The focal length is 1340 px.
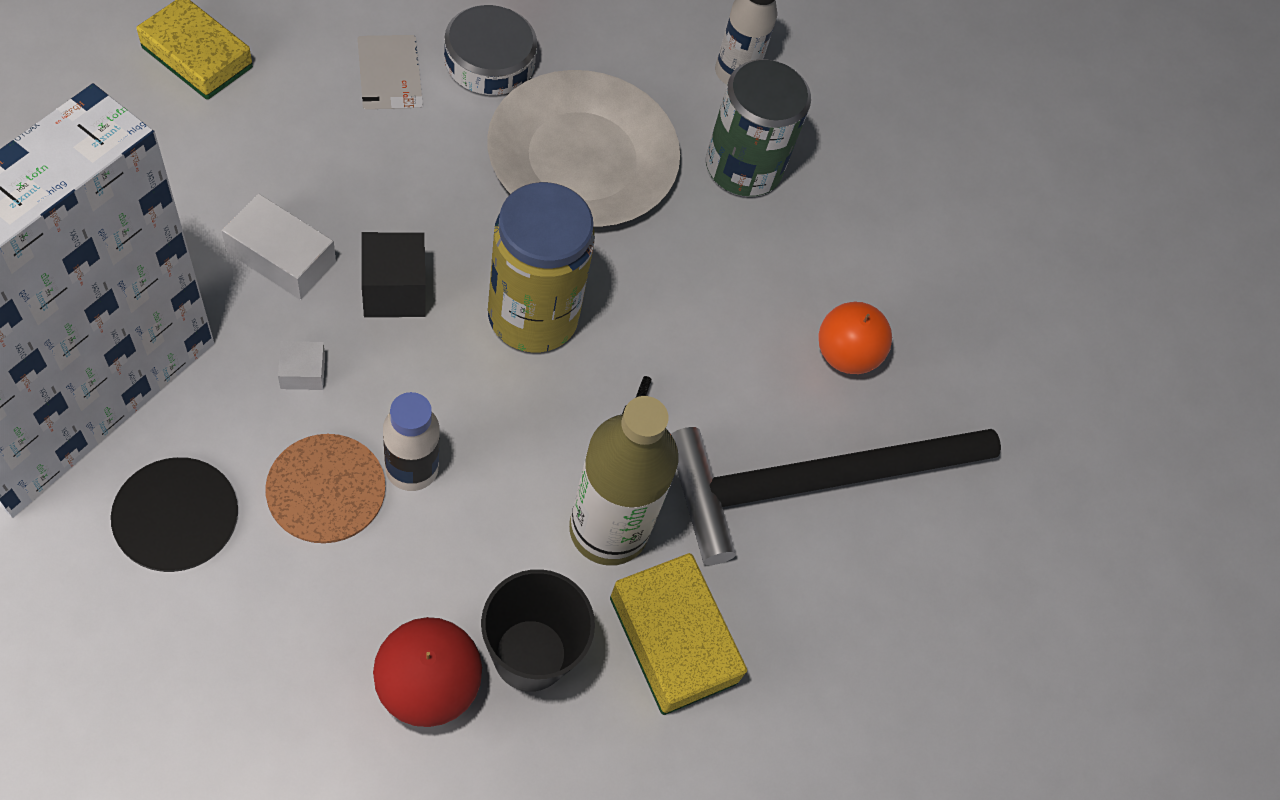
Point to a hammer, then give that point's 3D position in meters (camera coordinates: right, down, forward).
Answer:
(804,477), at (0.133, 0.063, 1.089)

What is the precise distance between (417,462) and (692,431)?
225mm

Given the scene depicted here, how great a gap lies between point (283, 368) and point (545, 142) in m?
0.330

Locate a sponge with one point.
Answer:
(677,633)

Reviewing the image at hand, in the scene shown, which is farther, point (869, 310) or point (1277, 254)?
point (1277, 254)

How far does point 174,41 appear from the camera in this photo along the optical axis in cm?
119.3

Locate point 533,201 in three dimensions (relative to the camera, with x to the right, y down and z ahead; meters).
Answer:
(-0.081, -0.152, 1.027)

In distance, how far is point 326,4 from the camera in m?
1.272

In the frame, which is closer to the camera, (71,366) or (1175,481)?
(71,366)

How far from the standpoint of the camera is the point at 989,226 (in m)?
1.264

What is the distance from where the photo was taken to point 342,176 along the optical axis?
1187 mm

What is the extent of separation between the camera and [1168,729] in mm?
1062

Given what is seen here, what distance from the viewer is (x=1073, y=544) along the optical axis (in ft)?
3.689

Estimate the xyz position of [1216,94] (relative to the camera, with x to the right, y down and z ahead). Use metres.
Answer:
(0.593, -0.314, 1.384)

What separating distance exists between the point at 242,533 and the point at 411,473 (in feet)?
0.447

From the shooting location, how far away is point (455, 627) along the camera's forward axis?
96.0cm

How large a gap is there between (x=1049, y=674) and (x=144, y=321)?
2.448 ft

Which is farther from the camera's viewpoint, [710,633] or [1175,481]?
[1175,481]

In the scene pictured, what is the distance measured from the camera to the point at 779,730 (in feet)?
3.336
